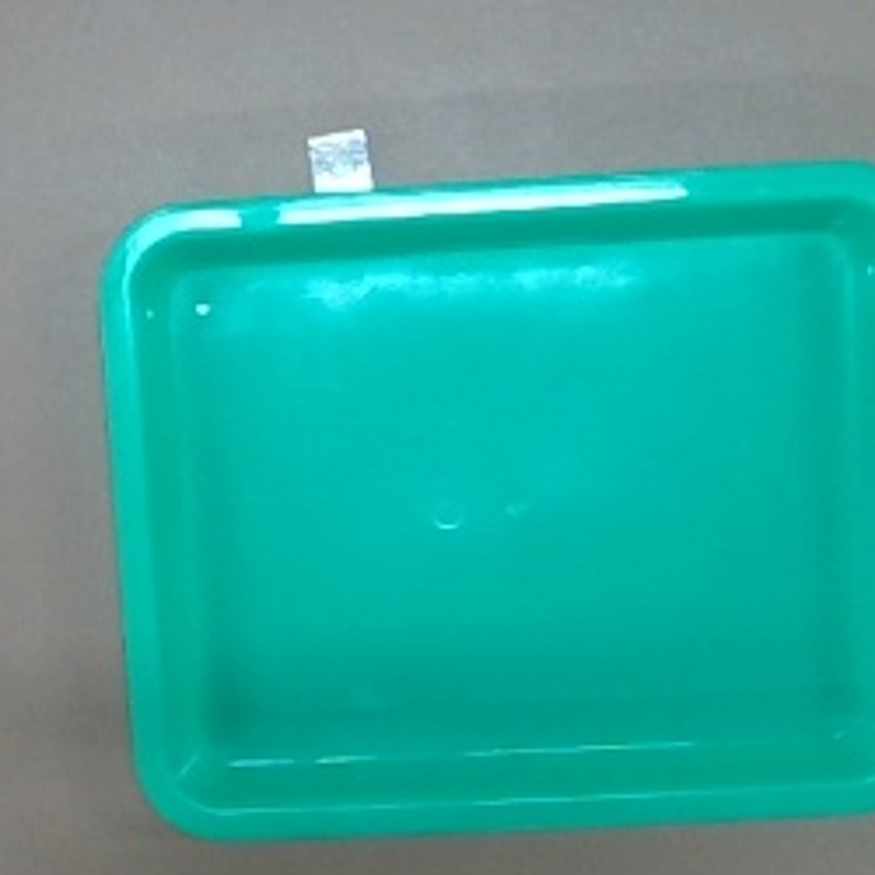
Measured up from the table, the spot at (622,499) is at 0.0 inches.
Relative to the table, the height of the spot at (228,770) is 0.7 inches.
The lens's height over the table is 22.7 inches.
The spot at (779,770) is 1.0 inches above the table.
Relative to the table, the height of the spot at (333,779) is 0.7 inches.
